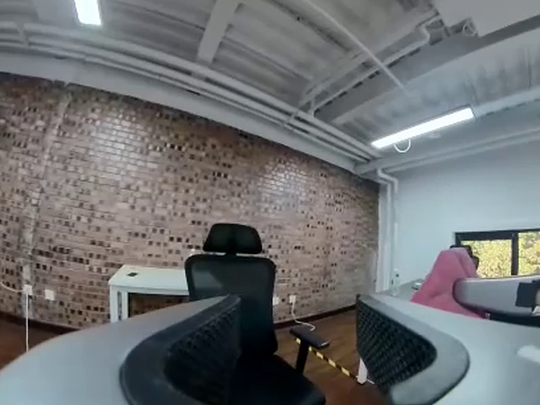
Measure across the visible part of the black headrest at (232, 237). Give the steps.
Real size ≈ 30.8 cm
Opposite edges: (206, 236), (260, 240)
Apparent size = √((260 - 206)² + (240 - 236)²) = 54 px
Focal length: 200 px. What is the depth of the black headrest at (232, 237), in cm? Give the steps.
Distance = focal length × real size / apparent size = 200 × 30.8 / 54 = 114.1 cm
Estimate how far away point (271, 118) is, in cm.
213.4
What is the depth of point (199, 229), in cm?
180.6
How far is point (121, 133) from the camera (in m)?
1.429
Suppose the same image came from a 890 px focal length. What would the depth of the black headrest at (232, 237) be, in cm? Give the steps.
Distance = focal length × real size / apparent size = 890 × 30.8 / 54 = 507.6 cm
